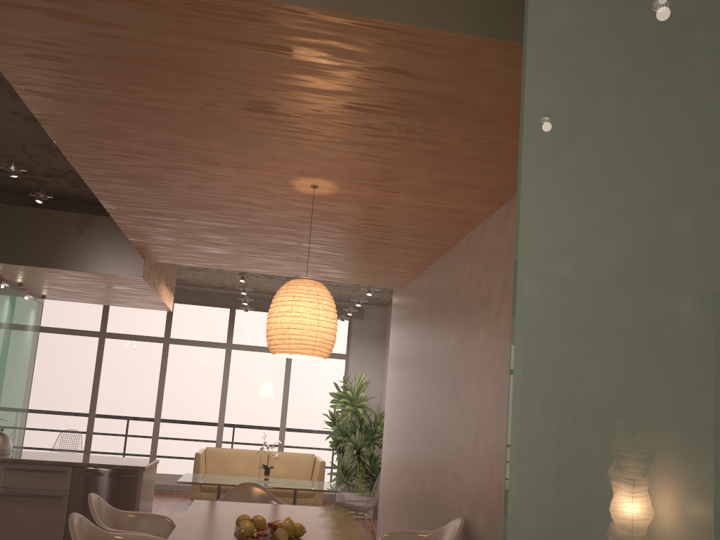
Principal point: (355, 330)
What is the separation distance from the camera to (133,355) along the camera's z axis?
33.4 feet

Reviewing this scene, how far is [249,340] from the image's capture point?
1051 centimetres

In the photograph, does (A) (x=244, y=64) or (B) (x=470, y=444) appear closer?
(A) (x=244, y=64)

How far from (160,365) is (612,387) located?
9965 mm

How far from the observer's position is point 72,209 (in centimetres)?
662

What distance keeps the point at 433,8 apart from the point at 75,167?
8.23 feet

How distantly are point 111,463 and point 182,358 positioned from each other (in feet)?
16.9

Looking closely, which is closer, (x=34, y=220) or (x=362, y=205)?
(x=362, y=205)

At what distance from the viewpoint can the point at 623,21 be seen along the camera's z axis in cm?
103

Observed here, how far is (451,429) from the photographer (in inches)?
173

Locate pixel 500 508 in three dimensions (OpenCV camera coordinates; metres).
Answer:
(0.80, 0.98, 3.40)

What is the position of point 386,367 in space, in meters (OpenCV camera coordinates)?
(0.52, 0.63, 10.47)

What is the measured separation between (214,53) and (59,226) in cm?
427

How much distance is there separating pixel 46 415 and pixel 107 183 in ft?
23.5

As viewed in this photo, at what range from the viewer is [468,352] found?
13.7 feet

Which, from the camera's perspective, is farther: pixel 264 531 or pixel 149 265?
pixel 149 265

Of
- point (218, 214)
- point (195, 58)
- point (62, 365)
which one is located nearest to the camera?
point (195, 58)

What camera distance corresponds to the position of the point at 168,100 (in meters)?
2.81

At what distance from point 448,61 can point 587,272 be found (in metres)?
1.65

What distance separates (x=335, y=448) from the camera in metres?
9.96

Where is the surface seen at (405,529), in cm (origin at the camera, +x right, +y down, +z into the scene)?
(43, 173, 539)

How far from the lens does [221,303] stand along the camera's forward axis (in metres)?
10.5

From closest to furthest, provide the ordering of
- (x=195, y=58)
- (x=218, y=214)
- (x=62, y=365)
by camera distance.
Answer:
(x=195, y=58) < (x=218, y=214) < (x=62, y=365)
